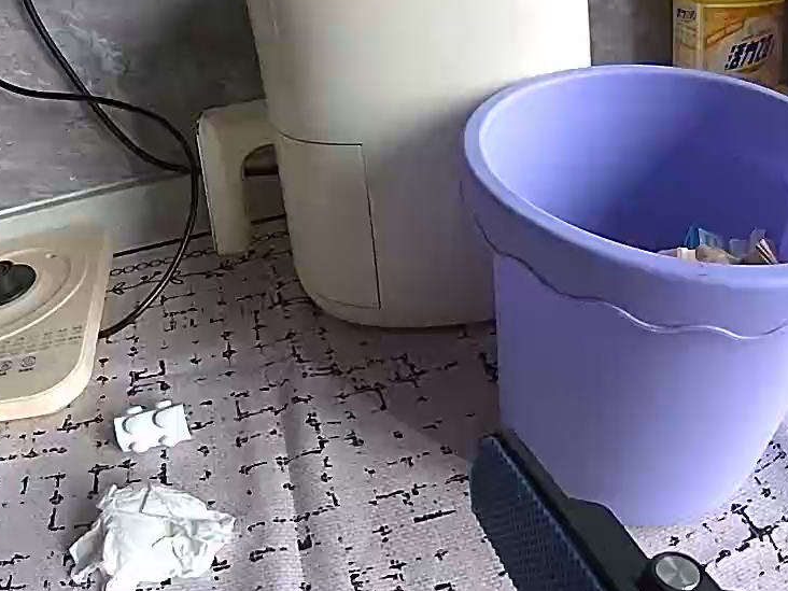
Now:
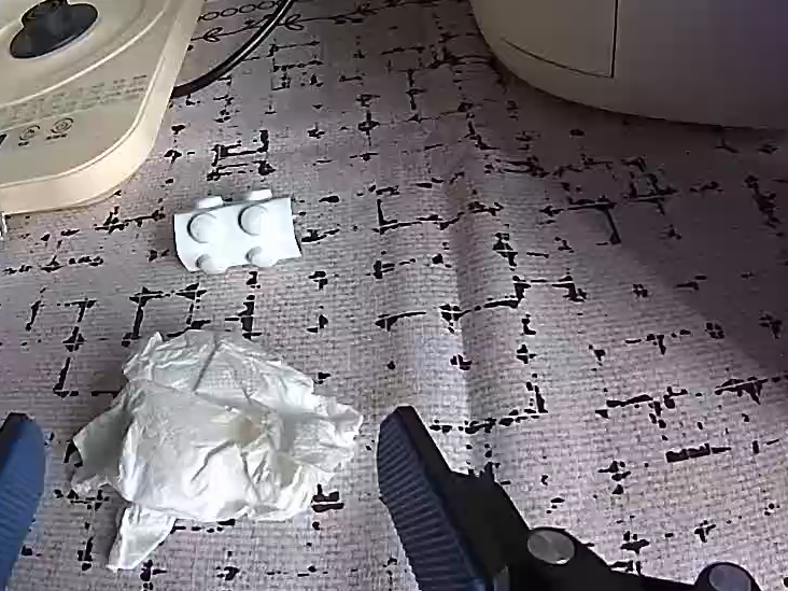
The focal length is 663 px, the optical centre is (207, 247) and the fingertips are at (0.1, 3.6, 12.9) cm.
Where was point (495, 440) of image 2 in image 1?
[310, 523]
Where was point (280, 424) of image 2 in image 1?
[189, 524]
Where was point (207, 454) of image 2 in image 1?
[152, 545]
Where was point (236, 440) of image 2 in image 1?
[166, 535]
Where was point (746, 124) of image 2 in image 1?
[479, 320]
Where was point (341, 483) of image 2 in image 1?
[227, 554]
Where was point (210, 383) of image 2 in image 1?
[149, 507]
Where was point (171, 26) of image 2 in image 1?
[92, 286]
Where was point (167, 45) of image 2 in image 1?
[92, 301]
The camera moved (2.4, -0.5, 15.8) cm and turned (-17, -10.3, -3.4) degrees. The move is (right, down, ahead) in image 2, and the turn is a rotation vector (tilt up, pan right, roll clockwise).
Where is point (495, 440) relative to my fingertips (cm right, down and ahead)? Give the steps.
Same point in image 1: (310, 523)
Lens distortion: too large to triangulate
Depth ≈ 16.5 cm
Right of the camera ≈ 8.0 cm
Down from the camera ≈ 5.3 cm
Offset = (right, down, depth) - fingertips = (8.0, 5.3, 16.5) - (0.1, 3.6, 12.9) = (7.9, 1.7, 3.6) cm
Between the fingers? no
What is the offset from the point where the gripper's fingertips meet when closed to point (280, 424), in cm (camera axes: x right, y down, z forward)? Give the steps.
Same point in image 1: (189, 524)
Lens distortion: too large to triangulate
Depth ≈ 17.0 cm
Right of the camera ≈ 1.9 cm
Down from the camera ≈ 4.7 cm
Offset = (right, down, depth) - fingertips = (1.9, 4.7, 17.0) - (0.1, 3.6, 12.9) = (1.8, 1.1, 4.1) cm
Between the fingers? no
